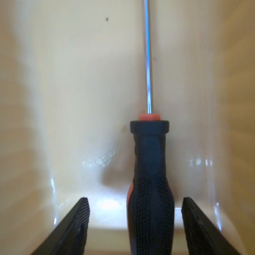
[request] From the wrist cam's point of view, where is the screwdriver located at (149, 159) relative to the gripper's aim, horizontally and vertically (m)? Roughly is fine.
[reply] 0.01m to the right / 0.03m up.
